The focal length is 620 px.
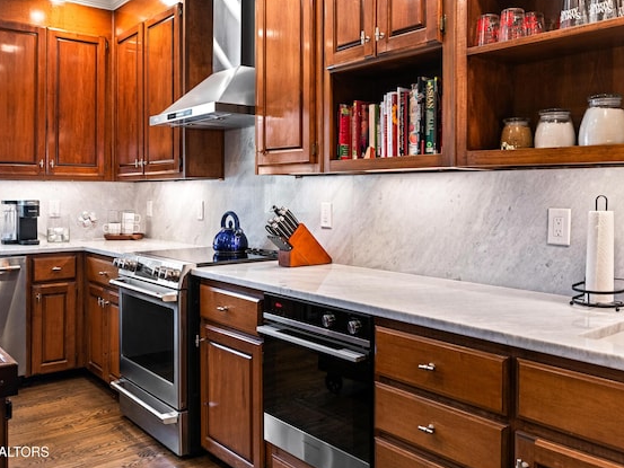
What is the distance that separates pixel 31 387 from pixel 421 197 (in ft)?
9.13

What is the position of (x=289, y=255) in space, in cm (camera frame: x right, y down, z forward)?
(-10, 10, 284)

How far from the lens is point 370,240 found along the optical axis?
2.83 m

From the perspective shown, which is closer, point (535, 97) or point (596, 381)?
point (596, 381)

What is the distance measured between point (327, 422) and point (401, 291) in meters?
0.52

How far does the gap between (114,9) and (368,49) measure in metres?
2.72

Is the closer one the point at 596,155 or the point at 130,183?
the point at 596,155

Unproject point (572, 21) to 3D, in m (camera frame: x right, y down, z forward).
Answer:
(0.76, -0.62, 1.81)

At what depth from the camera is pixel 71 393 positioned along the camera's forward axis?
3757mm

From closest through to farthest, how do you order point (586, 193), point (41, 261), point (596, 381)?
point (596, 381)
point (586, 193)
point (41, 261)

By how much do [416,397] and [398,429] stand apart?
131mm

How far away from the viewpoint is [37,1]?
404cm

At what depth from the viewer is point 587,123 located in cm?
180

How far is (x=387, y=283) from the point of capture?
7.75 feet

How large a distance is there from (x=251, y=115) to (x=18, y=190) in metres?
2.16

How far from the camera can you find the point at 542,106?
83.9 inches

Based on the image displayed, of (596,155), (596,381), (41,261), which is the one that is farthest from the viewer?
(41,261)

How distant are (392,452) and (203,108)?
6.06 ft

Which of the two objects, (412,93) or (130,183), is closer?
(412,93)

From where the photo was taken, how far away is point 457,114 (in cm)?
203

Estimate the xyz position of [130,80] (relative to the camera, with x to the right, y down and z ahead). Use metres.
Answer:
(-1.22, -1.03, 4.13)

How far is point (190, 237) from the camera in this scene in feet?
13.4

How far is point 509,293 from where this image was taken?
7.02ft
